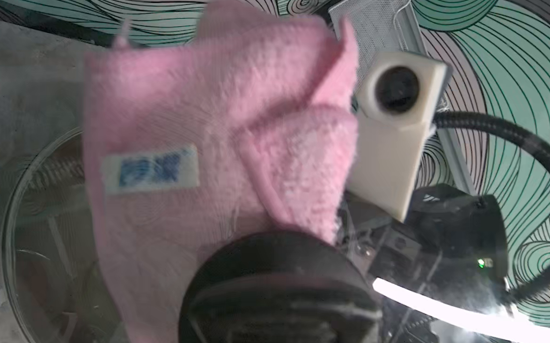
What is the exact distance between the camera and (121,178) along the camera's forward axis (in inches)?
4.01

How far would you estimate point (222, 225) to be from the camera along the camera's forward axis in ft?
0.315

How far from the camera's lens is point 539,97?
1.871ft

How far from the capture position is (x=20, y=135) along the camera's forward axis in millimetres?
377

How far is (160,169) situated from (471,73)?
0.690 metres

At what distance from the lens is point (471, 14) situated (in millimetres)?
608

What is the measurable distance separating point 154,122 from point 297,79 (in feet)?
0.153

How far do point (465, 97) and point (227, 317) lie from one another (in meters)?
0.699

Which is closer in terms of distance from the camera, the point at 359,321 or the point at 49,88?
the point at 359,321

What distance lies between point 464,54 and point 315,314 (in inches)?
27.70

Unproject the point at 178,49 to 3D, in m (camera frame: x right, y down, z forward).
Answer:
(-0.031, -0.036, 0.103)

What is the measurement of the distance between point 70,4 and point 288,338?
57.1 centimetres

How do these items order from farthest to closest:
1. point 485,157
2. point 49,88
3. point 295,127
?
point 485,157 → point 49,88 → point 295,127

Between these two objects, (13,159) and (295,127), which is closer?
(295,127)

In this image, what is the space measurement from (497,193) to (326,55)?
2.183 feet

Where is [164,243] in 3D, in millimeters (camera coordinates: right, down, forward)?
(-35, 22, 99)

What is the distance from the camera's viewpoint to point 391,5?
2.023 feet

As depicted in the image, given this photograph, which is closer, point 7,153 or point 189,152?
point 189,152

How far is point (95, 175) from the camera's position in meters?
0.105

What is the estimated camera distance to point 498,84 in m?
0.598

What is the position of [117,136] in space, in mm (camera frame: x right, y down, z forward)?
(-51, -10, 103)

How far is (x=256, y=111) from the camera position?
96 millimetres

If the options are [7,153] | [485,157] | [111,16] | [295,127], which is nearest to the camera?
[295,127]
